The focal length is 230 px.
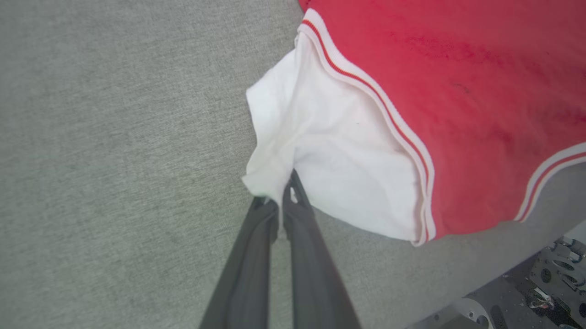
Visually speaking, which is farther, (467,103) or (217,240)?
(467,103)

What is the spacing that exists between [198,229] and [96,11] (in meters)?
0.156

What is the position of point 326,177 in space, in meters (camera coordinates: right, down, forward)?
(0.020, 0.013, 0.140)

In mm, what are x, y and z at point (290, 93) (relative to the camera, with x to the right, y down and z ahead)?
(-2, -39, 139)

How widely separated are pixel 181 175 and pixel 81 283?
0.080 meters

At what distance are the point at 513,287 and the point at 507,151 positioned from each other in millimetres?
433

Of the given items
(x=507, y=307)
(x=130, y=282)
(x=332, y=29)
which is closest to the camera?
(x=130, y=282)

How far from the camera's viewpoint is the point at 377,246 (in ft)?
0.472

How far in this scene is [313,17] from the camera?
0.471ft

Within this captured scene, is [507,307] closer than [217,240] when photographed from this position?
No

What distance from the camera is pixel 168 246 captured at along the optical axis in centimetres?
12.5

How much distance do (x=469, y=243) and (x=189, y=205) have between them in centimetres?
19.3

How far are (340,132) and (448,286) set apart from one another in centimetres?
14.0

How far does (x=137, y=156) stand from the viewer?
0.127 meters

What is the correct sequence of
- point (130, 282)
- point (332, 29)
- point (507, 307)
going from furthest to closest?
point (507, 307) > point (332, 29) > point (130, 282)

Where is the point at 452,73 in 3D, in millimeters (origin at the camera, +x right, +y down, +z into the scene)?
(111, -59, 156)

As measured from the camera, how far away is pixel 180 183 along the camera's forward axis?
0.128m

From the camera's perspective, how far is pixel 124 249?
0.121 meters

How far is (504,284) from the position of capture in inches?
15.51

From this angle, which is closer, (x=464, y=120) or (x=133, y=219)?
(x=133, y=219)

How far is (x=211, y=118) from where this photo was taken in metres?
0.134

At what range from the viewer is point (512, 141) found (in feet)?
0.503

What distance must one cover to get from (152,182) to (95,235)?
42mm
